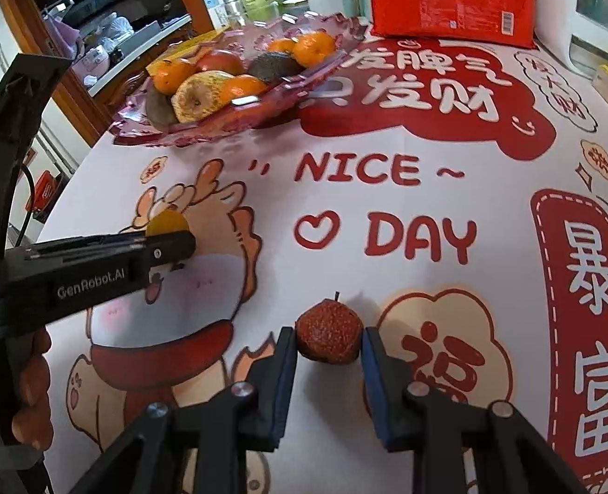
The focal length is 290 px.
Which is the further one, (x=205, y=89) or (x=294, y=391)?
(x=205, y=89)

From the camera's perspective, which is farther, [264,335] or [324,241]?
[324,241]

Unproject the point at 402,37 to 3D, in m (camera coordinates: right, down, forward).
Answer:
(0.141, -0.323, 0.328)

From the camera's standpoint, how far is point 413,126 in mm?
211

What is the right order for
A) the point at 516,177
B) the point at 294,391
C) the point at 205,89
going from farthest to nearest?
the point at 205,89
the point at 516,177
the point at 294,391

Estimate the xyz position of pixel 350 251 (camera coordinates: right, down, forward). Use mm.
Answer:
(27, 2, 166)

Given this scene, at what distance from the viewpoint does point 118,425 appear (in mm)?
141

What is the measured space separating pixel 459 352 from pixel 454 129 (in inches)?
7.06

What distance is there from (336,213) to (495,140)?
0.153m

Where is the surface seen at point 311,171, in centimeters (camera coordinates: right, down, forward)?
(0.5, -5.6, 20.8)

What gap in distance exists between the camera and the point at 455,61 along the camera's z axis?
26.6 cm

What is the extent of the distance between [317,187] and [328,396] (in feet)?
0.448

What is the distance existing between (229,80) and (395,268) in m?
0.199

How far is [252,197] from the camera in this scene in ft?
0.687

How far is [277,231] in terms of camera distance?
187mm

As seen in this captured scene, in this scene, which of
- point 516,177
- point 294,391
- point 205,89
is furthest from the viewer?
point 205,89

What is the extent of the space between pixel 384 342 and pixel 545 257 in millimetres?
119

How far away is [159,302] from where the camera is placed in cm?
18.3

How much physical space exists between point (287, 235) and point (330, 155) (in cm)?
7.7

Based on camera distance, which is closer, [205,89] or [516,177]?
[516,177]

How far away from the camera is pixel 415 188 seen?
0.178 meters

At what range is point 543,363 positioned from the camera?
0.335ft

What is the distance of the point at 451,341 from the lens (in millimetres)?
125
